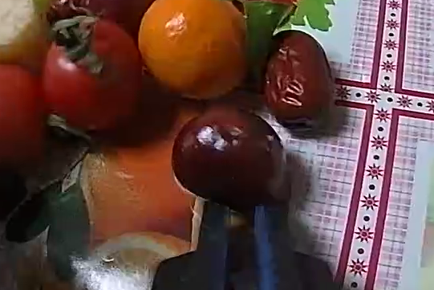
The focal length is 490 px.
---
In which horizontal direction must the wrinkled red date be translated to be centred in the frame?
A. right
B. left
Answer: B
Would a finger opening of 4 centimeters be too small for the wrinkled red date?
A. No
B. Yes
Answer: A
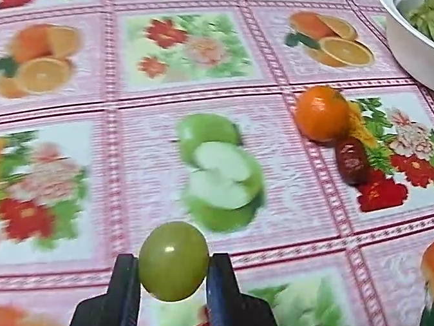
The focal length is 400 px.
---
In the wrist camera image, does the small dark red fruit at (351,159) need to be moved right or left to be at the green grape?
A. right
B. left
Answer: B
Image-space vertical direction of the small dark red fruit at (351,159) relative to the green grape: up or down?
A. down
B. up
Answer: B
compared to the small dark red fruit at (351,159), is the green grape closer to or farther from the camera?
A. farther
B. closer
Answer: B
